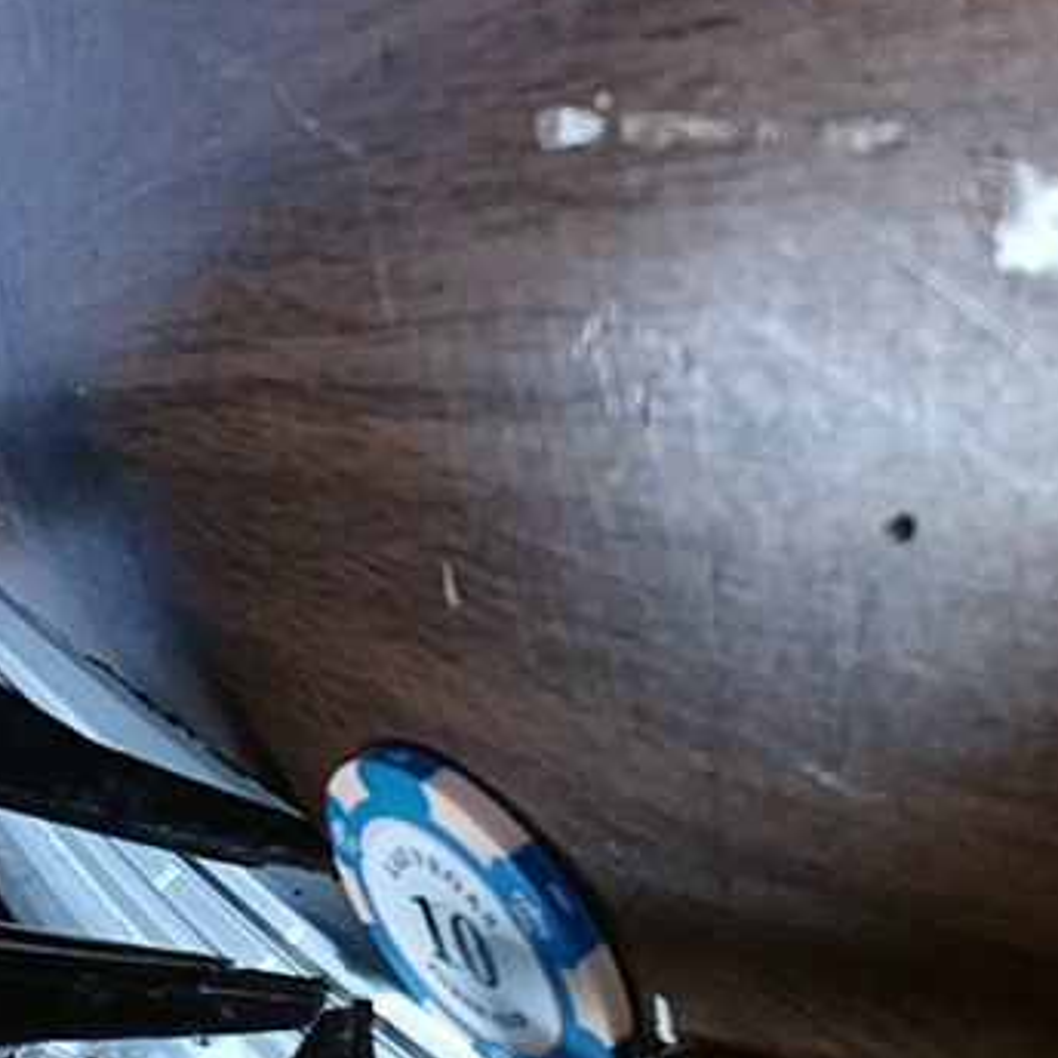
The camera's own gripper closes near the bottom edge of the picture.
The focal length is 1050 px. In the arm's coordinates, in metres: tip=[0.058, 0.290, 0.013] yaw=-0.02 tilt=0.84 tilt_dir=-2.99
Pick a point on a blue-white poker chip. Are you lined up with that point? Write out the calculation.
Blue-white poker chip: at (484, 930)
Where the gripper would land, going straight down: (512, 1043)
Error right in the picture ≈ -0.003 m
Error up in the picture ≈ 0.017 m
Picture right, in the arm's axes = (cos(yaw), sin(yaw)) = (cos(-0.02), sin(-0.02)) = (1.000, -0.020)
Picture up, in the arm's axes = (-sin(yaw), cos(yaw)) = (0.020, 1.000)
Move = error right * picture right + error up * picture up = -0.003 * (1.000, -0.020) + 0.017 * (0.020, 1.000) = (-0.003, 0.017) m
New position = tip + move = (0.058, 0.290) + (-0.003, 0.017) = (0.055, 0.307) m
Distance to move = sqrt((-0.003)^2 + 0.017^2) = 0.017 m
Lined up (within 0.02 m)? 0.017 < 0.02, so yes
